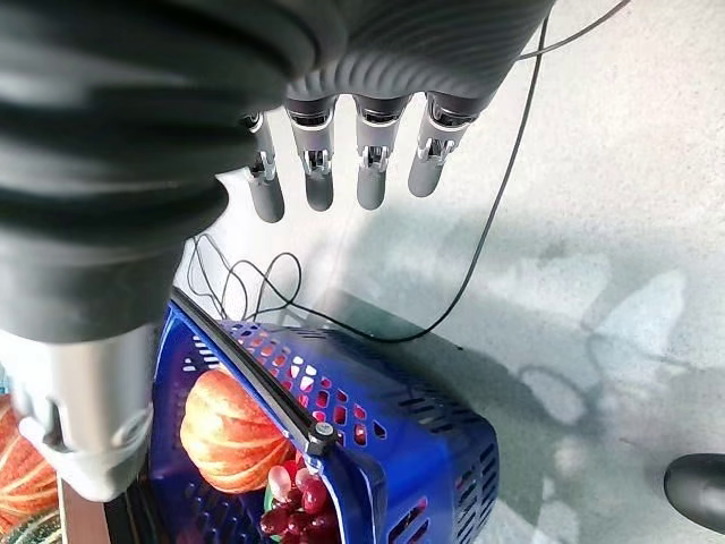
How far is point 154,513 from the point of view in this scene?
0.475 meters

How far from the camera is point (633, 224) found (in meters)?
0.438

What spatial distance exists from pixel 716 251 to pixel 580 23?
1.160 feet

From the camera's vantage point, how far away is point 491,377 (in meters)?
0.541

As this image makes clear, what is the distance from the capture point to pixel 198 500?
50.8 centimetres

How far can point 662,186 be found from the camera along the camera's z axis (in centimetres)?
42.2

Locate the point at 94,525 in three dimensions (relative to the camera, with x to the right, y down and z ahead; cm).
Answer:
(-29.7, 28.0, 42.8)

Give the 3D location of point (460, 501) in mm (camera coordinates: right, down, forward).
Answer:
(109, 197, 336)

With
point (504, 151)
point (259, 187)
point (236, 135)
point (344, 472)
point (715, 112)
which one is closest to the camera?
point (236, 135)

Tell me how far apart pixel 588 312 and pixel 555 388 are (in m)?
0.109

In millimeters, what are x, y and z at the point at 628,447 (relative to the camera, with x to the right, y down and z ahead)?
(341, 187, 428)

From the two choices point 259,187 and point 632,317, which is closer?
point 259,187

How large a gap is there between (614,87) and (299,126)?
532 mm

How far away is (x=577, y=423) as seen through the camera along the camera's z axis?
0.464m

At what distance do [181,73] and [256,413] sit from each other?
0.456 m

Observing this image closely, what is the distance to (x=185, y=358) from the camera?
1.767ft

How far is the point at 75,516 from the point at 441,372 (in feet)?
1.726

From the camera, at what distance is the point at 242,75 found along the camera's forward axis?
0.052 metres

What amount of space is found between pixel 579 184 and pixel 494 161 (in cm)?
12.7

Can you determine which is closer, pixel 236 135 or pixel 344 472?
pixel 236 135

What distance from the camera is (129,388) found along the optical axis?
0.218 feet

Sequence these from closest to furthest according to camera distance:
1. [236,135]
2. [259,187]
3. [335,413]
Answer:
[236,135]
[259,187]
[335,413]
